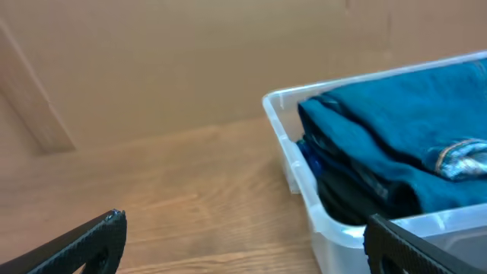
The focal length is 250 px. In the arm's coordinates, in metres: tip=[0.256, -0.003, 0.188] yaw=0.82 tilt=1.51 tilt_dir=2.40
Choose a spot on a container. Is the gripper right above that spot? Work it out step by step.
Container: at (452, 228)
Spot straight below the gripper: below the picture
Error right in the picture ≈ 0.124 m
Error up in the picture ≈ 0.042 m
Picture right, in the arm's axes = (cos(yaw), sin(yaw)) = (cos(0.82), sin(0.82)) = (0.682, 0.731)
Picture up, in the arm's axes = (-sin(yaw), cos(yaw)) = (-0.731, 0.682)
Move = error right × picture right + error up × picture up = 0.124 × (0.682, 0.731) + 0.042 × (-0.731, 0.682) = (0.054, 0.119) m
Target = tip + move = (0.256, -0.003) + (0.054, 0.119) = (0.310, 0.116) m
Distance to move = √(0.054² + 0.119²) = 0.131 m
Lined up (within 0.02 m)? 0.131 ≥ 0.02, so no
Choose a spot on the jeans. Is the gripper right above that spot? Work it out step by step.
Jeans: at (396, 124)
Spot straight below the gripper: below the picture
Error right in the picture ≈ 0.144 m
Error up in the picture ≈ 0.151 m
Picture right, in the arm's axes = (cos(yaw), sin(yaw)) = (cos(0.82), sin(0.82)) = (0.682, 0.731)
Picture up, in the arm's axes = (-sin(yaw), cos(yaw)) = (-0.731, 0.682)
Move = error right × picture right + error up × picture up = 0.144 × (0.682, 0.731) + 0.151 × (-0.731, 0.682) = (-0.012, 0.208) m
Target = tip + move = (0.256, -0.003) + (-0.012, 0.208) = (0.244, 0.205) m
Distance to move = √((-0.012)² + 0.208²) = 0.208 m
Lined up (within 0.02 m)? 0.208 ≥ 0.02, so no
